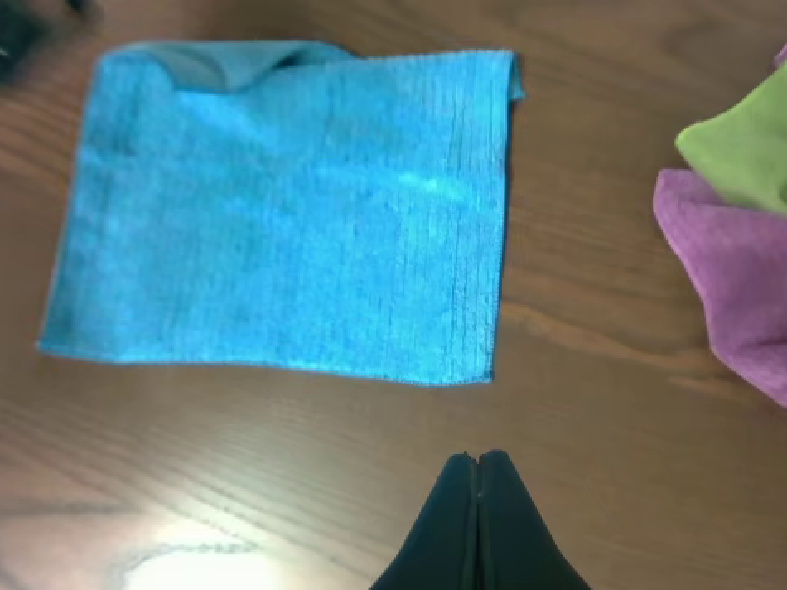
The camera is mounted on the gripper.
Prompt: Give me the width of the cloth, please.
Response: Approx. 12.4 inches

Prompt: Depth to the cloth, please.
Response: Approx. 15.2 inches

